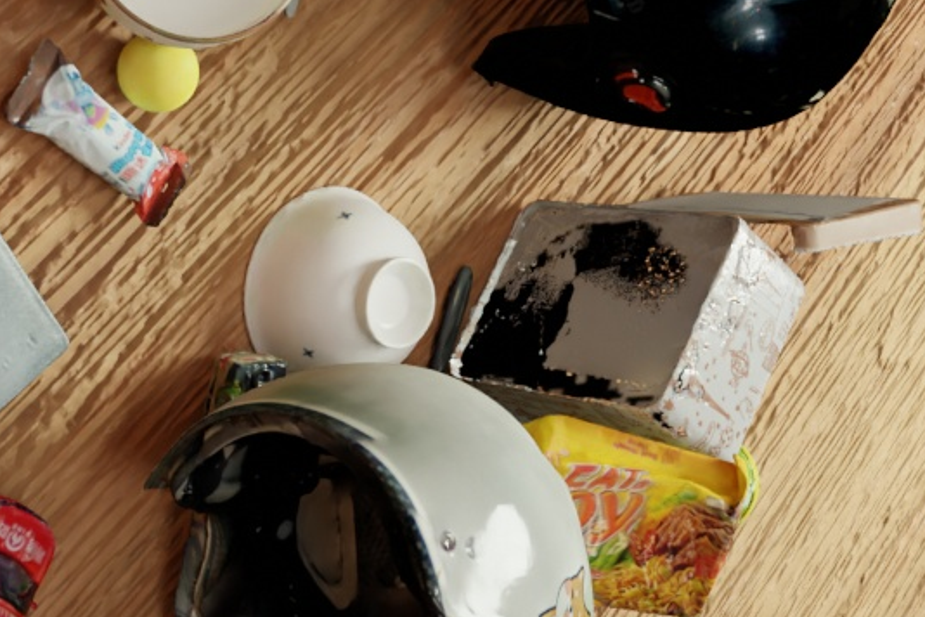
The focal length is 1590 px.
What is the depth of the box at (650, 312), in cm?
96.3
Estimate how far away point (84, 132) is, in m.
0.764
